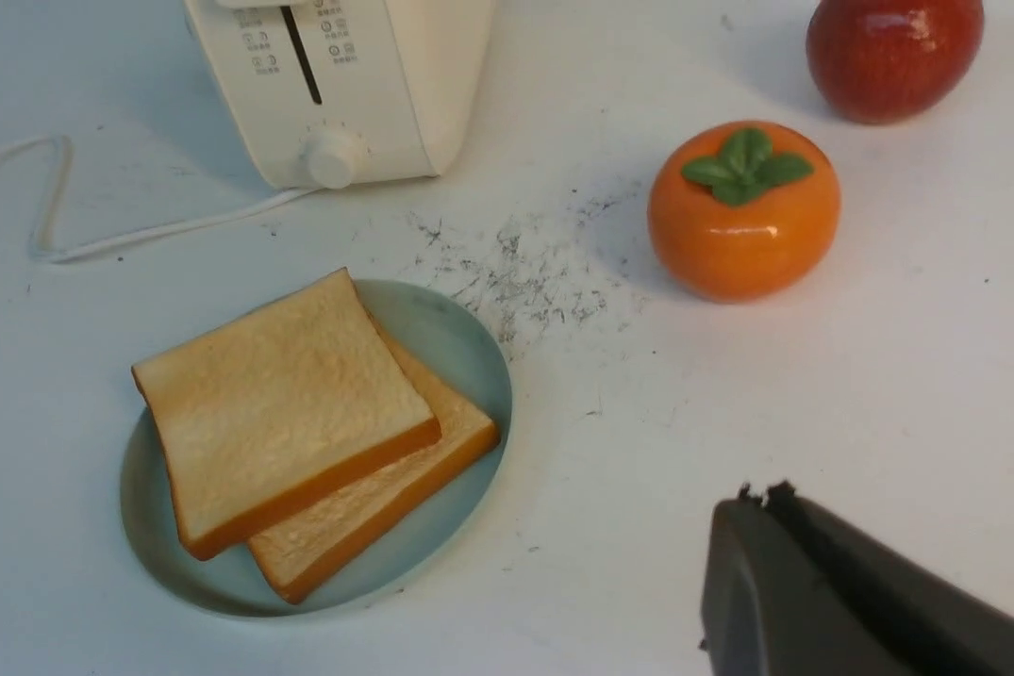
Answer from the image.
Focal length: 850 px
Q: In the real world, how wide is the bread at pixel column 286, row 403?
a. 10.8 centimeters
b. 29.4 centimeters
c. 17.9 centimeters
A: a
